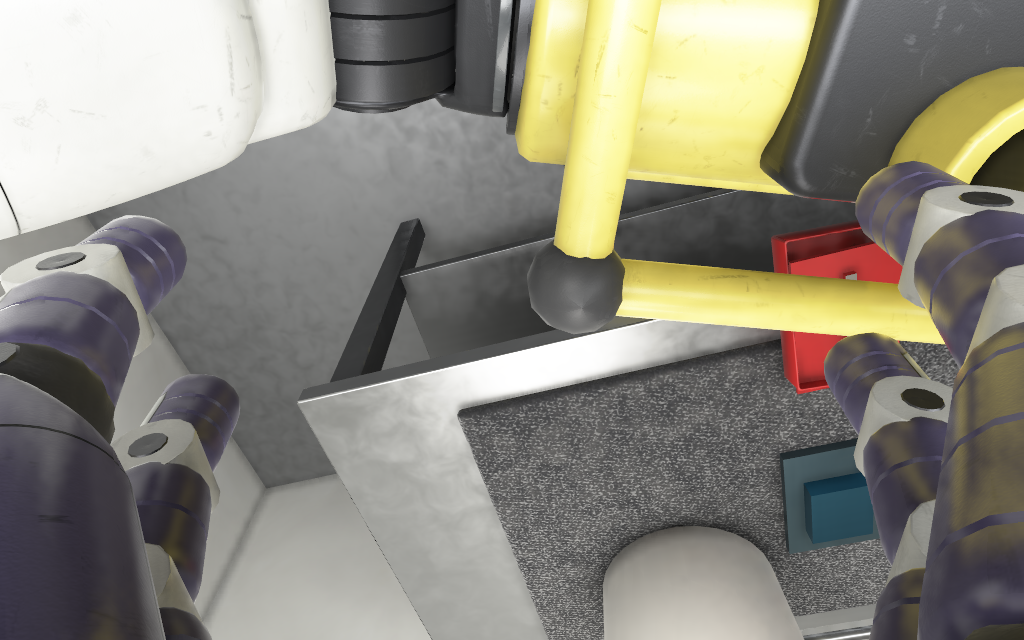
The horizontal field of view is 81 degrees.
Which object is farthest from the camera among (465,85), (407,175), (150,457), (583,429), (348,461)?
(407,175)

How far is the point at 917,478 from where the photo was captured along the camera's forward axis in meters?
0.148

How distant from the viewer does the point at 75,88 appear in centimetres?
22.8

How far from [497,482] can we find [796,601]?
2.225 ft

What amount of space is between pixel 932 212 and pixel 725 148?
228 mm

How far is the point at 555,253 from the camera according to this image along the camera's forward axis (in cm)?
31.4

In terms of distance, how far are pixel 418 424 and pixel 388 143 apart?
932 mm

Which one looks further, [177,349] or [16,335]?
[177,349]

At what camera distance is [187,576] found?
14.8cm

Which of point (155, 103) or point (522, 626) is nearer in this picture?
point (155, 103)

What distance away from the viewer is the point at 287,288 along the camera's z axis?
1.866m

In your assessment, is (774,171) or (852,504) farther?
(852,504)

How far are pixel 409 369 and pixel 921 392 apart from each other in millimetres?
851

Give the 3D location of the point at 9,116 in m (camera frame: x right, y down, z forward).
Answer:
(-0.182, -0.074, 0.218)

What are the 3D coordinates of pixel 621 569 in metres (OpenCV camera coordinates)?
(0.197, 0.448, 1.082)

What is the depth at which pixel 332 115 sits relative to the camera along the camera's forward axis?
1.607 metres

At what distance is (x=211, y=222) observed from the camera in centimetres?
175.8

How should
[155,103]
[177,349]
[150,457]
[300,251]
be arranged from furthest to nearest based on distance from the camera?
[177,349] > [300,251] > [155,103] > [150,457]

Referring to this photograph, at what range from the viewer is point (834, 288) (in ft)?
1.071

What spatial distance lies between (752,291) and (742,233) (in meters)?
1.146

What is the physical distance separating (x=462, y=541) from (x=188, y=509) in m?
1.056

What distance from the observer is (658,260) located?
55.68 inches

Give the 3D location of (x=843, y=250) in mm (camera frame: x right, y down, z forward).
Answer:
(427, -89, 776)
